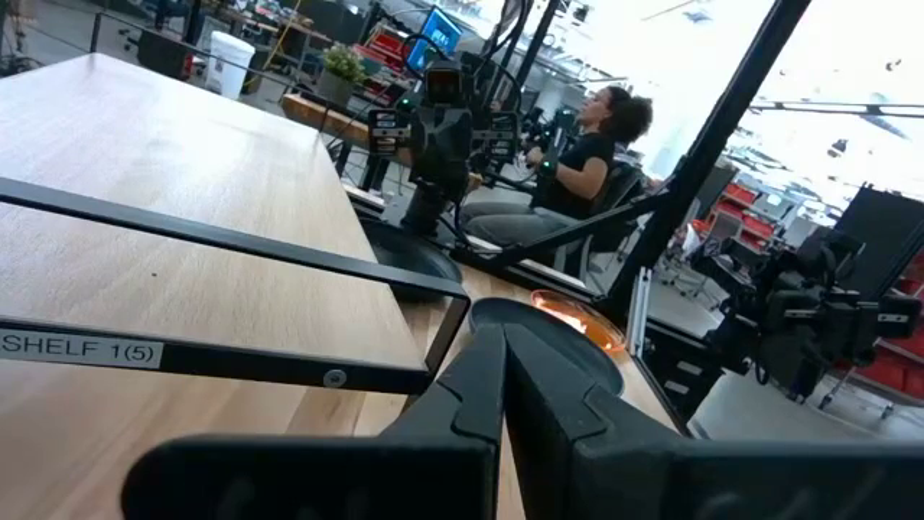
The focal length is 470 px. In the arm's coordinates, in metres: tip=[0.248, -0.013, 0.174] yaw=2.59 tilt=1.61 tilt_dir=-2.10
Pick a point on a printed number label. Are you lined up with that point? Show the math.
Printed number label: at (26, 345)
Spot straight below the gripper: (426, 508)
Gap right in the image ≈ -0.112 m
Gap up in the image ≈ 0.009 m
Image right, in the arm's axes = (cos(yaw), sin(yaw)) = (cos(2.59), sin(2.59)) = (-0.852, 0.524)
Image up, in the arm's axes = (-sin(yaw), cos(yaw)) = (-0.524, -0.852)
Move = gap right × image right + gap up × image up = -0.112 × (-0.852, 0.524) + 0.009 × (-0.524, -0.852) = (0.091, -0.066) m
New position = tip + move = (0.248, -0.013) + (0.091, -0.066) = (0.339, -0.079) m
Length of the move = √(0.091² + (-0.066)²) = 0.112 m
Lined up (within 0.02 m)? 0.112 ≥ 0.02, so no
